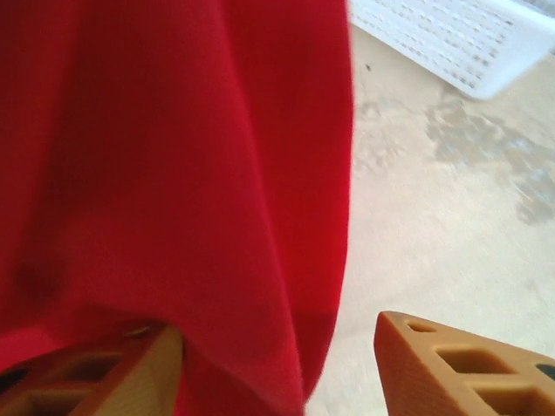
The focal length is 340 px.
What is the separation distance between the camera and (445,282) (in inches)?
9.90

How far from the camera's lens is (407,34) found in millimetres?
347

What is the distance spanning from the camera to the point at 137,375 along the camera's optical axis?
0.07m

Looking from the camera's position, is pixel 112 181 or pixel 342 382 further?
pixel 342 382

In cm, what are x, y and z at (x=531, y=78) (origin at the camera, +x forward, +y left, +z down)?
(37.6, -28.2, -14.5)

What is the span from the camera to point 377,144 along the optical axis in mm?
315

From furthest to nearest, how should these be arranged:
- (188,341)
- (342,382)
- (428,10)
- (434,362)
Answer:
(428,10), (342,382), (188,341), (434,362)

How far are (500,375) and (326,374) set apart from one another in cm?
17.3

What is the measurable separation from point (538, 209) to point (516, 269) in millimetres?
68

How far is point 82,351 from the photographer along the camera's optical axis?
7.2 centimetres

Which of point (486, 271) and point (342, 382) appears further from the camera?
point (486, 271)

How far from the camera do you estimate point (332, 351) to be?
0.22 metres

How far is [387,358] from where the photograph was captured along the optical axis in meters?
0.09

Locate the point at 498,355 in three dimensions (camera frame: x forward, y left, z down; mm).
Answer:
(67, -44, 29)

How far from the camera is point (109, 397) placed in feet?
0.18

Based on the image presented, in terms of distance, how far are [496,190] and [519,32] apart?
0.12m

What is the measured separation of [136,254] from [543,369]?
88 mm

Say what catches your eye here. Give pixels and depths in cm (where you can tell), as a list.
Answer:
- t-shirt (173, 173)
- basket (460, 42): 30.8 cm
